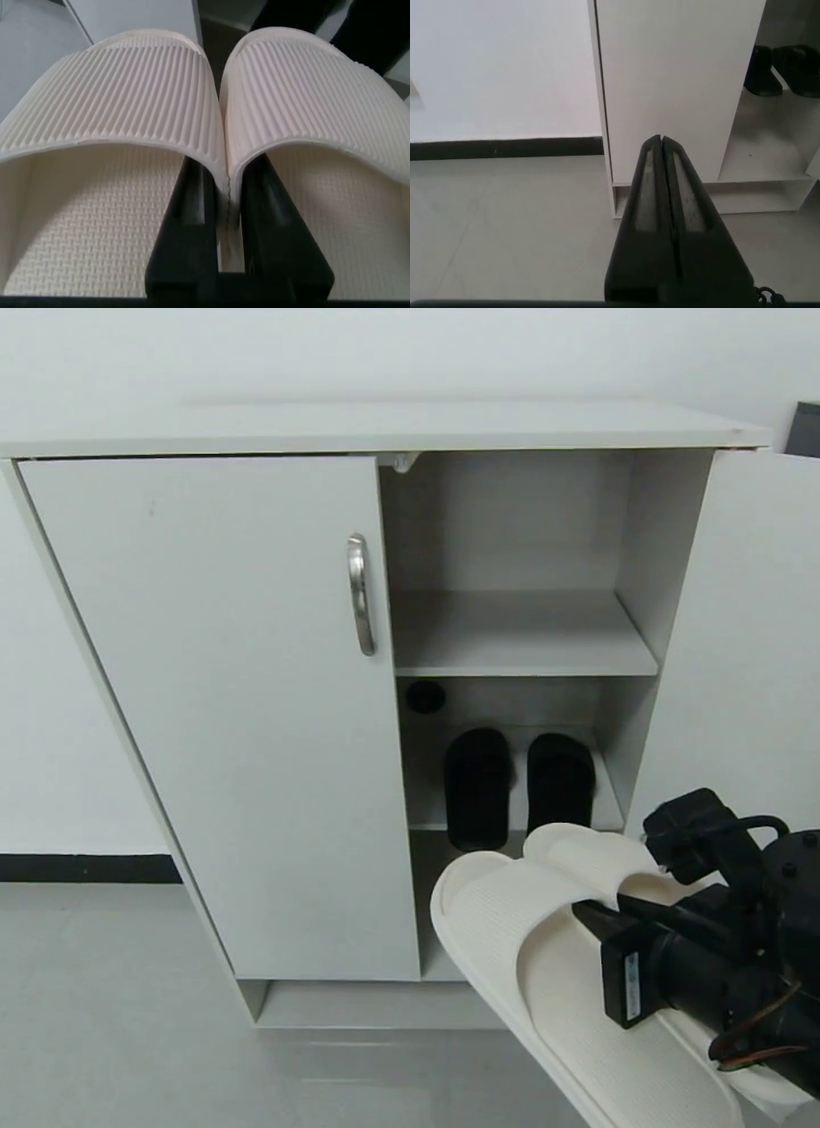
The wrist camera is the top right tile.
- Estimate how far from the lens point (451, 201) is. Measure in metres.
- approximately 0.956 m
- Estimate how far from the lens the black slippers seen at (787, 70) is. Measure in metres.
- approximately 0.663 m
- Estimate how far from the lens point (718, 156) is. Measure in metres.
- approximately 0.664 m
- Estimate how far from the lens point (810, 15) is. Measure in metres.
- approximately 0.724 m
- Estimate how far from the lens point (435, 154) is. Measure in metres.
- approximately 1.079 m
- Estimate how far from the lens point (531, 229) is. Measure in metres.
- approximately 0.861 m
